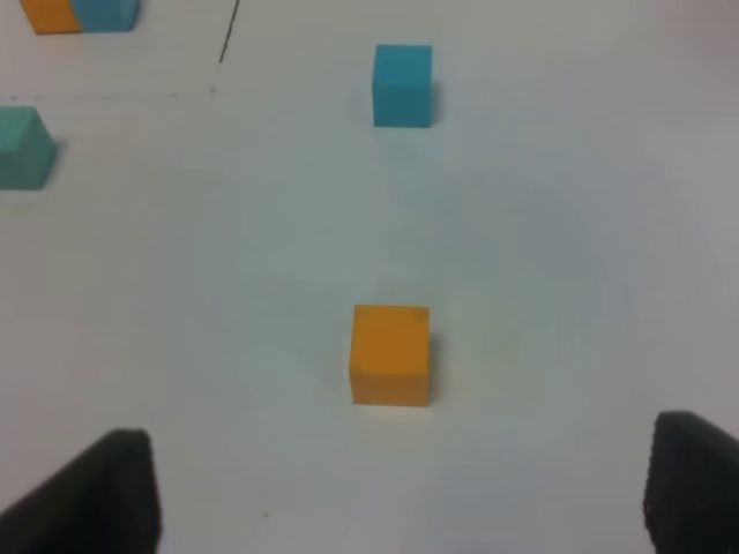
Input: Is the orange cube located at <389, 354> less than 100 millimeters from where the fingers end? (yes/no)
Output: no
